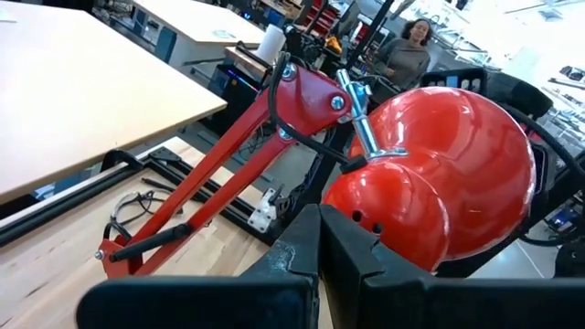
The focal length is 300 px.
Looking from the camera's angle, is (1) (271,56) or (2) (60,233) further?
(1) (271,56)

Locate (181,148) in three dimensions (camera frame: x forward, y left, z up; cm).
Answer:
(86.0, 32.8, 5.4)

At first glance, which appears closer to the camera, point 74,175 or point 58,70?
point 74,175

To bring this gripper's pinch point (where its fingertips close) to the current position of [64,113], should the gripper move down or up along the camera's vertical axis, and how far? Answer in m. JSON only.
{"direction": "up", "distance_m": 0.149}

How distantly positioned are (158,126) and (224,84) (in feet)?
5.905

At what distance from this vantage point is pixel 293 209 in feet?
2.309

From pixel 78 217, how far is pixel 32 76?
49.6cm

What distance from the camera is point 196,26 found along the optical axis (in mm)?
2110

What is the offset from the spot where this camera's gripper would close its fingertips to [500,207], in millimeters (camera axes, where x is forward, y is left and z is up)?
(73, -118, -6)

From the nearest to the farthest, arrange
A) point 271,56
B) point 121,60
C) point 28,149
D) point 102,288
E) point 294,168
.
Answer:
1. point 102,288
2. point 28,149
3. point 121,60
4. point 271,56
5. point 294,168

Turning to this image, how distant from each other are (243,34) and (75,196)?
102.03 inches

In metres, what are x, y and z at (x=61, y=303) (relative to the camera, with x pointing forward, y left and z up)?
(0.424, 0.337, -0.199)

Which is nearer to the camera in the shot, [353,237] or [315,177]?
[353,237]

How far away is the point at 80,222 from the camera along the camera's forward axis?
0.534 metres

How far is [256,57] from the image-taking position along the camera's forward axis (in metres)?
2.205

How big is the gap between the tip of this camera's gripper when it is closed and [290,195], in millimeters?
627

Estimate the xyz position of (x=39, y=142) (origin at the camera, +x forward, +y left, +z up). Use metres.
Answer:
(0.611, 0.532, 0.052)

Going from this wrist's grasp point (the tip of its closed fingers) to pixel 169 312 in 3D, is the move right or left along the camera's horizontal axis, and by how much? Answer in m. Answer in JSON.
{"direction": "left", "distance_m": 0.025}

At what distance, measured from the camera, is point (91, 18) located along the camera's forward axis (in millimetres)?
1277

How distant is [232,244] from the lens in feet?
2.223

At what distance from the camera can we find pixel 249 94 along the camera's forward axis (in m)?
2.433

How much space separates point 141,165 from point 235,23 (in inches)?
112.06

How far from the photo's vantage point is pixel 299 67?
193 mm

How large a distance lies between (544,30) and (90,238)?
18.989ft

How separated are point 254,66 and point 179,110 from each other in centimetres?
122.1

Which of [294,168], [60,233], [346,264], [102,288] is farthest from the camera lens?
[294,168]

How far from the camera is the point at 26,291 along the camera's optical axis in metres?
0.415
